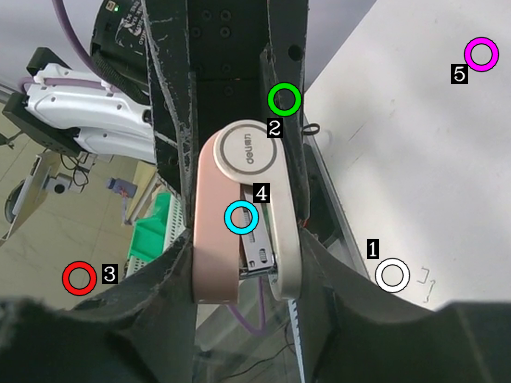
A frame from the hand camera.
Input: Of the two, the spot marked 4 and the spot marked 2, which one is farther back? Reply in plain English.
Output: It would be the spot marked 2.
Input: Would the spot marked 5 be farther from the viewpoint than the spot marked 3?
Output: no
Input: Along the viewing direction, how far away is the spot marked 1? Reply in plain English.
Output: It's about 34.3 centimeters away.
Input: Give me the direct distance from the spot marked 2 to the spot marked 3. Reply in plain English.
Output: About 278.6 centimeters, straight-line.
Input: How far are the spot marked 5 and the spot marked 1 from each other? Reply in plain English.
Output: It comes to 23.4 centimeters.
